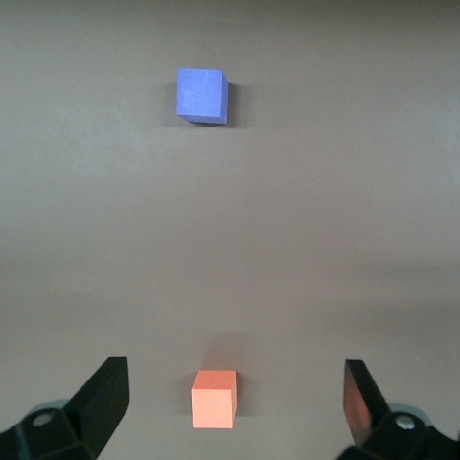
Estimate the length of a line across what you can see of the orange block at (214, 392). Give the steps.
Actual span ≈ 8.4 cm
Opposite edges: (214, 370), (214, 428)
Span in the image = 428 - 370 = 58 px
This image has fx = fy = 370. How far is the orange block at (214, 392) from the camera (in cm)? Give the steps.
Depth = focal length * actual span / span in the image = 370 * 8.4 / 58 = 53.6 cm
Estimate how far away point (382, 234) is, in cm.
56.2
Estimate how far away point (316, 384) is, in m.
0.599
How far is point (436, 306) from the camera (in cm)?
57.4
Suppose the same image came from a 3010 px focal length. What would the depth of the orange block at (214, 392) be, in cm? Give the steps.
Depth = focal length * actual span / span in the image = 3010 * 8.4 / 58 = 435.9 cm
